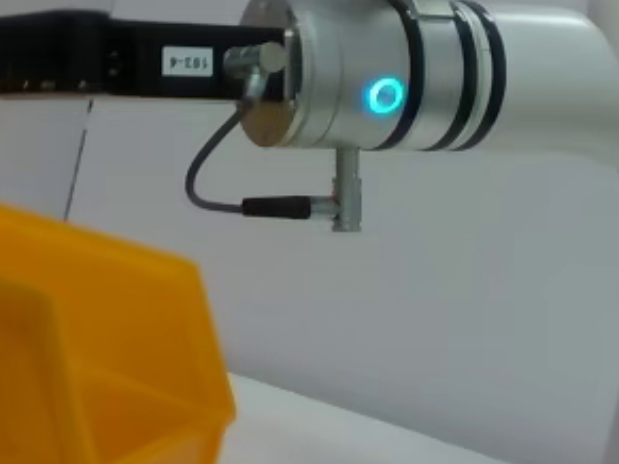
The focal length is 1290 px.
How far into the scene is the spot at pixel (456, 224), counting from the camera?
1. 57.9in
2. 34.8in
2.
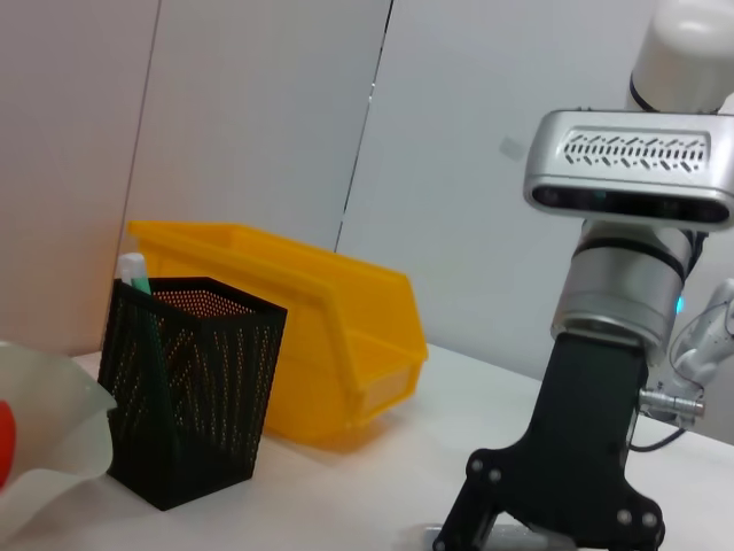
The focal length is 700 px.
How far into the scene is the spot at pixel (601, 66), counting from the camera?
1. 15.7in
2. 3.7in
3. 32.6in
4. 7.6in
3.
